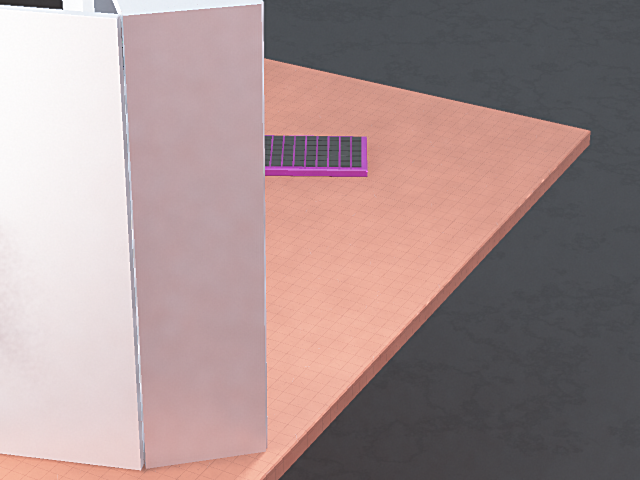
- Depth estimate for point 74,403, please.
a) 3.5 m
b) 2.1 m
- b)
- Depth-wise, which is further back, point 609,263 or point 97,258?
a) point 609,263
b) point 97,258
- a)
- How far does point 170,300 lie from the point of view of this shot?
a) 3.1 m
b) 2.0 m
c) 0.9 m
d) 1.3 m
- b)
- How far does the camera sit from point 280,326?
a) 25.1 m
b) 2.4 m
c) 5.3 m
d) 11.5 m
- b)
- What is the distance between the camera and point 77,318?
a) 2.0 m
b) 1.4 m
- a)
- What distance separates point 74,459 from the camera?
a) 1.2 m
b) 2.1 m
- b)
